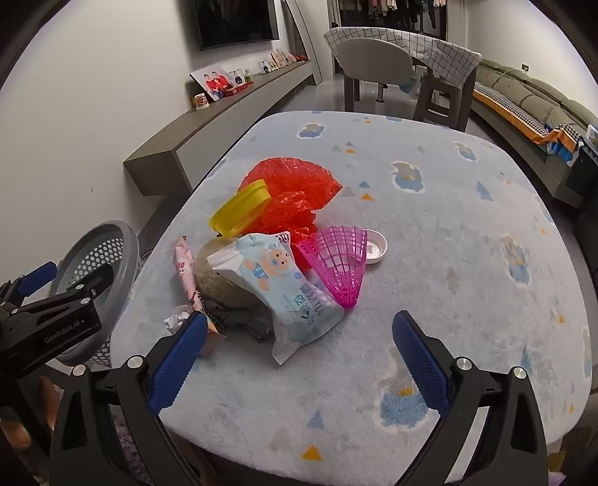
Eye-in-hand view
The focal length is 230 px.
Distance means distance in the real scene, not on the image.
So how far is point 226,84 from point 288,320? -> 1.478 m
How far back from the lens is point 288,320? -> 0.163 m
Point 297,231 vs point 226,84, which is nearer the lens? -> point 297,231
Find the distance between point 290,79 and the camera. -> 1.616 m
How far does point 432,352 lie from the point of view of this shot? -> 0.070 m
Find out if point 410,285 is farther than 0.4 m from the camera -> no
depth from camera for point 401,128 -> 0.441 m
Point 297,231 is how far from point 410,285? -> 0.128 m
